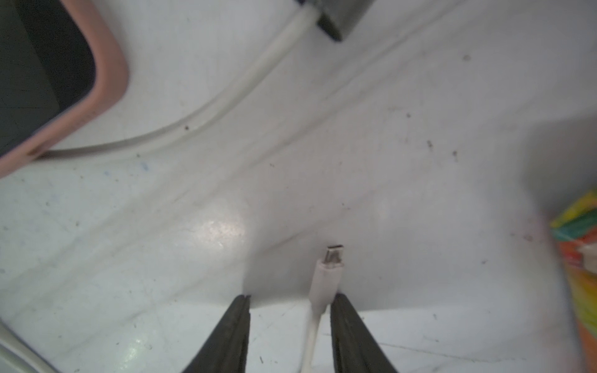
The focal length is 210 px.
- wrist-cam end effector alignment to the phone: left: 6 cm; up: 9 cm
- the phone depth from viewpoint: 6 cm
